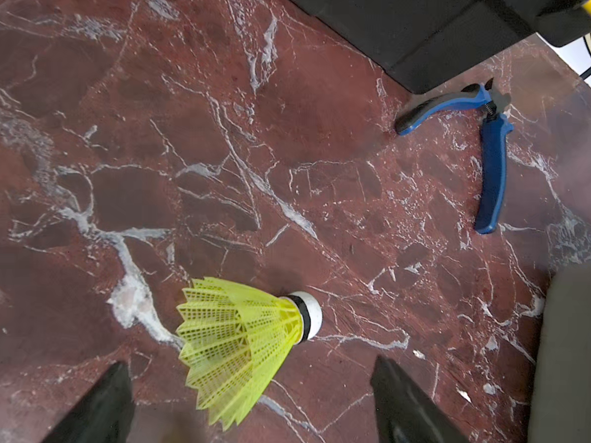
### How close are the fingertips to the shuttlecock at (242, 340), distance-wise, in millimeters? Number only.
85

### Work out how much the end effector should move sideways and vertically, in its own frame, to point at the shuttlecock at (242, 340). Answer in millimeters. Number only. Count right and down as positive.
-5, 60

